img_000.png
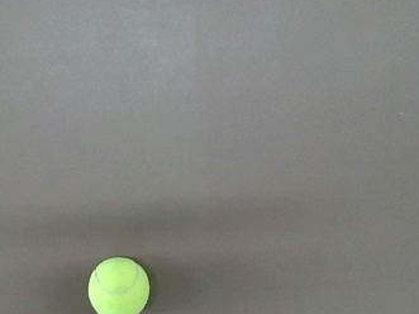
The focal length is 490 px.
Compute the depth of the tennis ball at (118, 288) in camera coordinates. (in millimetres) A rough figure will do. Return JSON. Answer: {"value_mm": 487}
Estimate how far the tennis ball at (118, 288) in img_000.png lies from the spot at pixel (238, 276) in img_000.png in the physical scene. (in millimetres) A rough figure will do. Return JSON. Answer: {"value_mm": 146}
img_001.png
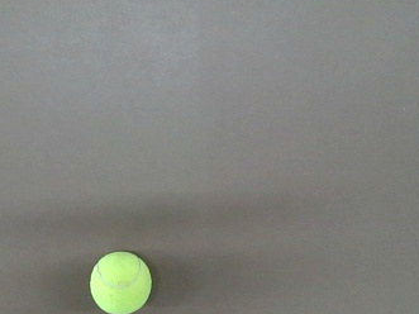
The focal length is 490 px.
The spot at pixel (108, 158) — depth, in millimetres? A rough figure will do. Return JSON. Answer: {"value_mm": 532}
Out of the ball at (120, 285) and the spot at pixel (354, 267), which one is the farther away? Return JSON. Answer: {"value": "spot at pixel (354, 267)"}
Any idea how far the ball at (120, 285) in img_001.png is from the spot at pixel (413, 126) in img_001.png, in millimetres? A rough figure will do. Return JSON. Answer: {"value_mm": 360}
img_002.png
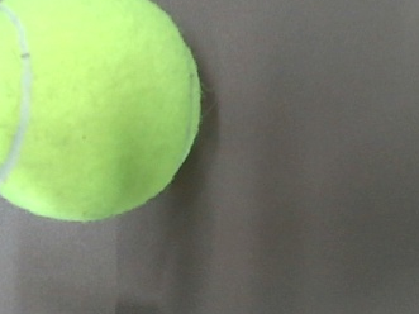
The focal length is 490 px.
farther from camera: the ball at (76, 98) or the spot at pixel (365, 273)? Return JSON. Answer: {"value": "spot at pixel (365, 273)"}
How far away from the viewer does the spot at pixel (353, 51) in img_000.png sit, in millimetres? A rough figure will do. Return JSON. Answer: {"value_mm": 552}
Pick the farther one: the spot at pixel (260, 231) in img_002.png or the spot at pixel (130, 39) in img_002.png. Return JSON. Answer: {"value": "spot at pixel (260, 231) in img_002.png"}
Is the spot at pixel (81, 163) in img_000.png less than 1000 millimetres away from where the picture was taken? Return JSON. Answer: {"value": true}
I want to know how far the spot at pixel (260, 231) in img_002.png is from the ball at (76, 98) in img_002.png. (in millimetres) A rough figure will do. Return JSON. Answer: {"value_mm": 85}
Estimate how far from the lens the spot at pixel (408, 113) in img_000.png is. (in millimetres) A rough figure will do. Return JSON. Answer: {"value_mm": 566}
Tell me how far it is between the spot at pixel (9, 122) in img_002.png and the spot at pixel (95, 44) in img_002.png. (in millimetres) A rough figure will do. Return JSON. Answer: {"value_mm": 26}
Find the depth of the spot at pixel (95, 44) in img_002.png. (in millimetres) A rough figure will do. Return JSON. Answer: {"value_mm": 108}
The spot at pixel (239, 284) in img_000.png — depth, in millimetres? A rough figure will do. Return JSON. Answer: {"value_mm": 565}
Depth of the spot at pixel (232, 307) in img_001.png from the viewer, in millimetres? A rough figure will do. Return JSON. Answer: {"value_mm": 567}
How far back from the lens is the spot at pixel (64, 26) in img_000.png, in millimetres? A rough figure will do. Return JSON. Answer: {"value_mm": 513}
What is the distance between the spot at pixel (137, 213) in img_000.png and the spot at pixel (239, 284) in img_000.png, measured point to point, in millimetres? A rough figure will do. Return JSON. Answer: {"value_mm": 142}
